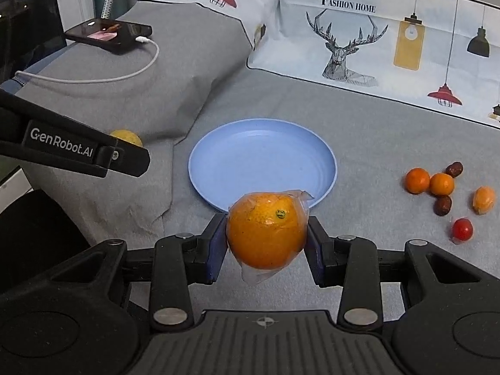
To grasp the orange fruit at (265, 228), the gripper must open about 3.1 centimeters.
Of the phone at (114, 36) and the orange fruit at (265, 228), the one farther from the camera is the phone.
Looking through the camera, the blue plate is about 46.3 centimeters away.
